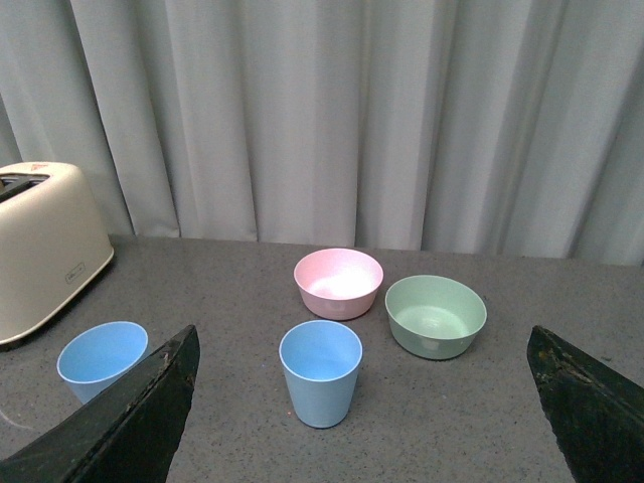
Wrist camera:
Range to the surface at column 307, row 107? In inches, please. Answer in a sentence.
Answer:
From where the picture was taken, the surface at column 307, row 107 is about 22.6 inches away.
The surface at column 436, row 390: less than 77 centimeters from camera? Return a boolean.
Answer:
true
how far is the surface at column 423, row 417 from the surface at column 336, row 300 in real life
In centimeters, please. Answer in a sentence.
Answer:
The distance separating the surface at column 336, row 300 and the surface at column 423, row 417 is roughly 16.1 centimeters.
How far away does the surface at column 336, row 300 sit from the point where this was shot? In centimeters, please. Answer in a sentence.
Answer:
Seen from the camera, the surface at column 336, row 300 lies at a depth of 48.7 centimeters.
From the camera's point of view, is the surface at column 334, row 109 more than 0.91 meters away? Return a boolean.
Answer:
false
